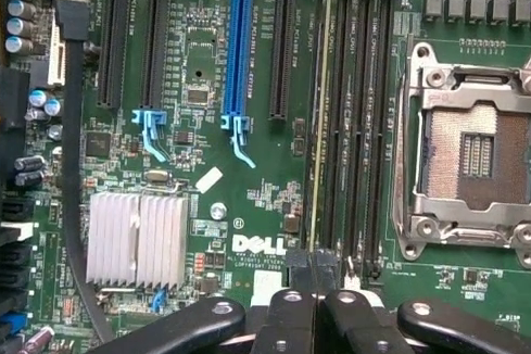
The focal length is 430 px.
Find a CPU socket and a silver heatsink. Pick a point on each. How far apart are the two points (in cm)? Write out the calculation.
CPU socket: at (477, 126), depth ≈ 20.1 cm
Silver heatsink: at (137, 236), depth ≈ 20.0 cm
Gap across the image ≈ 16.8 cm
Depth gap = 20.1 − 20.0 = 0.1 cm
Straight-line distance = √(gap across the image² + depth gap²) = √(16.8² + 0.1²) = 16.8 cm
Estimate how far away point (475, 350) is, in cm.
8.7
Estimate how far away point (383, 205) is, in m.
0.202
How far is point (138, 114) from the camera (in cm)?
19.4
